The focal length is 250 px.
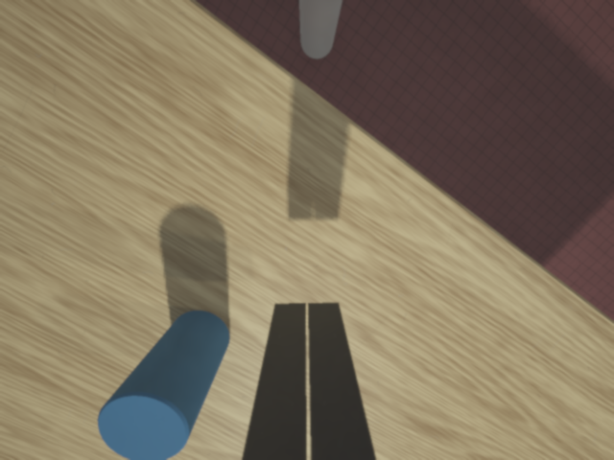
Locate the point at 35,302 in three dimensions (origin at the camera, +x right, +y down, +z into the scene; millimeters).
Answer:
(-169, 45, 157)

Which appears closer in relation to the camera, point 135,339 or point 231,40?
point 231,40

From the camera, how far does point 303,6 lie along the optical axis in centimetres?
50.6

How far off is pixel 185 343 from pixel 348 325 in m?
0.095

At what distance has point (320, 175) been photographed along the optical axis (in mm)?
139

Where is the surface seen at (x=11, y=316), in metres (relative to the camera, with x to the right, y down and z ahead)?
(-0.188, 0.055, 0.160)

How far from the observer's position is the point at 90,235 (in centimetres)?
14.7

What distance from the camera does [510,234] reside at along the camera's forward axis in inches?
33.07

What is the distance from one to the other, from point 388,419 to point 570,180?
1.034 metres

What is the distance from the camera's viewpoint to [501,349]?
0.167m

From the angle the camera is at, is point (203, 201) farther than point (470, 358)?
No

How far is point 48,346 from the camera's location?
16.5cm

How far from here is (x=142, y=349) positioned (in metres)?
0.166

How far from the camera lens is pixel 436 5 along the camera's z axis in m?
0.681

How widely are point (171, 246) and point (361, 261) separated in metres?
0.113

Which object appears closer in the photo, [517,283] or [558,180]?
[517,283]

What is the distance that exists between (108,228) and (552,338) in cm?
28.6
